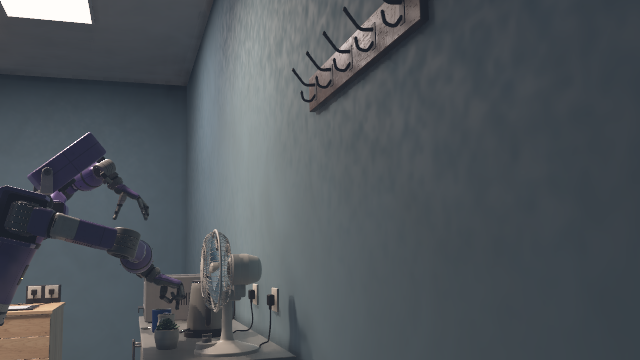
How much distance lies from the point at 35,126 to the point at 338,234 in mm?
4940

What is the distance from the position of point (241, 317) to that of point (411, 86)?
1.96 metres

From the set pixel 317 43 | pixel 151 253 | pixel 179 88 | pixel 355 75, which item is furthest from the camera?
pixel 179 88

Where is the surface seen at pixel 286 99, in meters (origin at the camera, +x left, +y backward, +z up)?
(0.117, -2.043, 0.280)

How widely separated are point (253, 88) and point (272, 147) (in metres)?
0.49

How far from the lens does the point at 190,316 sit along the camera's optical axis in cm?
228.6

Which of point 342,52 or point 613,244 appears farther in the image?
point 342,52

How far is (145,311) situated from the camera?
9.242ft

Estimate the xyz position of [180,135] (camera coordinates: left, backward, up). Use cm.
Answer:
(141.7, -595.9, 45.2)

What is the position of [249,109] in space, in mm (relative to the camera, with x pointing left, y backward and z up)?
(325, -2703, 325)

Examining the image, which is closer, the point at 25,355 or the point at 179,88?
the point at 25,355

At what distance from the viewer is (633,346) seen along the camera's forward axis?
0.61 m

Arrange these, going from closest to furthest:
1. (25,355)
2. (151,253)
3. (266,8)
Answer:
(151,253), (266,8), (25,355)

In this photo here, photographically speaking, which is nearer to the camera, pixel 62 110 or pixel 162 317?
pixel 162 317

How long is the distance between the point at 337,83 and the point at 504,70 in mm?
680

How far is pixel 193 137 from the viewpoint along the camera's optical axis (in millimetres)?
5264

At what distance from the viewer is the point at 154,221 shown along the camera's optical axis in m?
5.77

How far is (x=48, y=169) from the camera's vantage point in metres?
2.01

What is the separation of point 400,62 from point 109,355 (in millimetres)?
5179

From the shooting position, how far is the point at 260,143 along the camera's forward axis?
2.45 m

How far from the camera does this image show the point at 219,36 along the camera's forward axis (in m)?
3.73

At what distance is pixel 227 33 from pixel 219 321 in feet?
5.89

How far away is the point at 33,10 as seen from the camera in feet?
13.47
